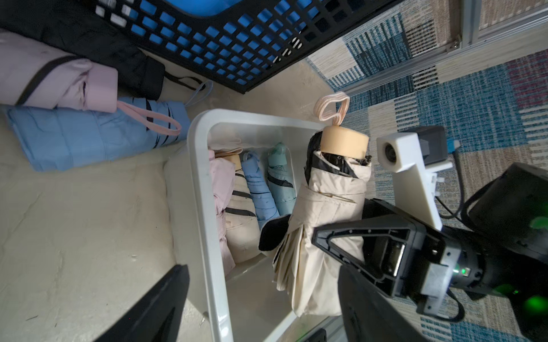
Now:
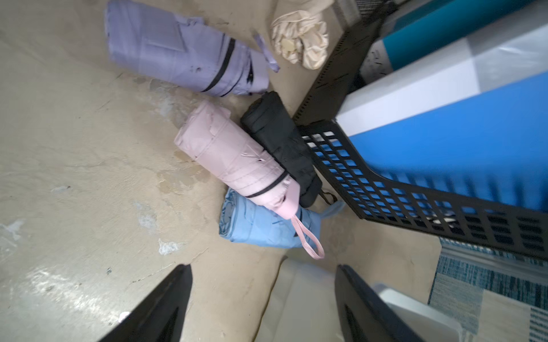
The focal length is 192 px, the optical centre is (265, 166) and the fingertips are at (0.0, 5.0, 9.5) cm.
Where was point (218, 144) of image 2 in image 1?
out of view
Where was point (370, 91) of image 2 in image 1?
out of view
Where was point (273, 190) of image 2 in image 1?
[53, 77]
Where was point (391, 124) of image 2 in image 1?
out of view
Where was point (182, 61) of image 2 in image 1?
out of view
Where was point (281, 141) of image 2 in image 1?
[46, 18]
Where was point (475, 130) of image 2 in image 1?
out of view
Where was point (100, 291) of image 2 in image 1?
out of view
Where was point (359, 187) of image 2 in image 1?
[205, 51]
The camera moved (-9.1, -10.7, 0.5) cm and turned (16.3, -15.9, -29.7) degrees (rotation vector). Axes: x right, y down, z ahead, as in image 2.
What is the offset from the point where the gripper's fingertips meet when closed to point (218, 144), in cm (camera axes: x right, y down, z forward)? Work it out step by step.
In image 1: out of view, so can't triangulate
Depth ≈ 18.5 cm
Right of the camera = (x - centre x) * depth / focal length = (218 - 265) * 18.5 / 192 = -4.5 cm
Down from the camera = (y - centre y) * depth / focal length = (144 - 166) * 18.5 / 192 = -2.1 cm
From the fingertips = (right, down, depth) - fingertips = (-4.5, -2.1, 18.5) - (0.0, 5.0, 9.5) = (-4.5, -7.1, 9.0) cm
If I closed now, would that point be between the fingertips? no
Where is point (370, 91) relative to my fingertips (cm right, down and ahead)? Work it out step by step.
In image 1: out of view, so can't triangulate
Depth ≈ 21.4 cm
Right of the camera ≈ 11.8 cm
Down from the camera ≈ -7.9 cm
From the fingertips = (right, down, depth) - fingertips = (11.8, -7.9, 21.4) - (0.0, 5.0, 9.5) = (11.8, -12.9, 11.9) cm
If I closed now, would that point be between the fingertips? no
